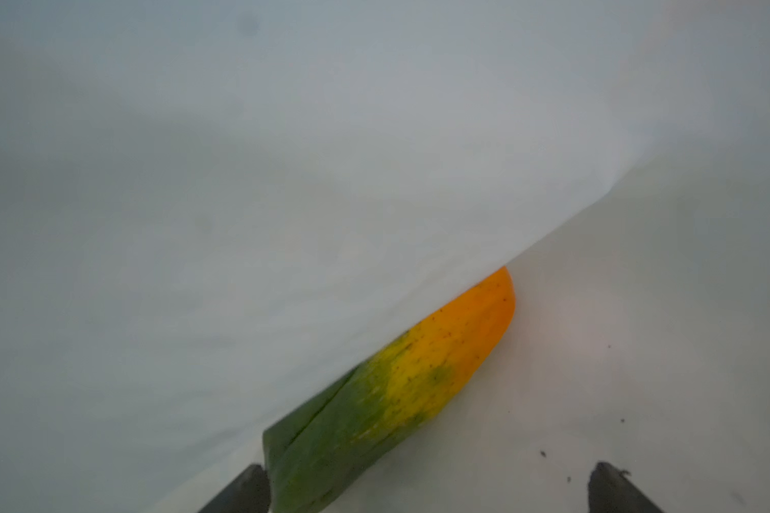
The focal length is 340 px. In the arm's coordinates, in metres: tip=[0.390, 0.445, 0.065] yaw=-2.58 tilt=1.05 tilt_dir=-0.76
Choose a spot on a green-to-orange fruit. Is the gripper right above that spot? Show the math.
Green-to-orange fruit: at (387, 393)
Where the gripper would land: (472, 485)
Offset right in the picture ≈ -0.017 m
Offset up in the picture ≈ 0.026 m
Picture right, in the arm's axes = (cos(yaw), sin(yaw)) = (cos(-2.58), sin(-2.58)) = (-0.846, -0.533)
Picture up, in the arm's axes = (-sin(yaw), cos(yaw)) = (0.533, -0.846)
Move = offset right × picture right + offset up × picture up = -0.017 × (-0.846, -0.533) + 0.026 × (0.533, -0.846) = (0.028, -0.013) m
Target = tip + move = (0.390, 0.445) + (0.028, -0.013) = (0.418, 0.432) m
Length of the move = √(0.028² + (-0.013)²) = 0.031 m
Lined up (within 0.02 m)? 0.031 ≥ 0.02, so no
